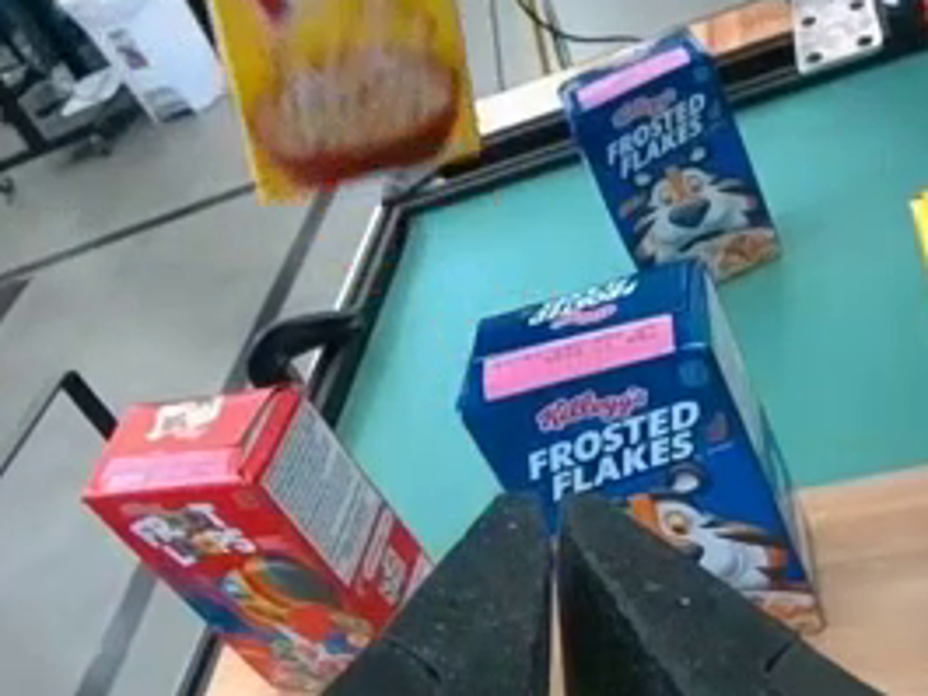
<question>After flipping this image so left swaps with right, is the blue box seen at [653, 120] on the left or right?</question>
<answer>left</answer>
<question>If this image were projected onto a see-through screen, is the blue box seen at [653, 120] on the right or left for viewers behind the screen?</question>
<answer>left</answer>
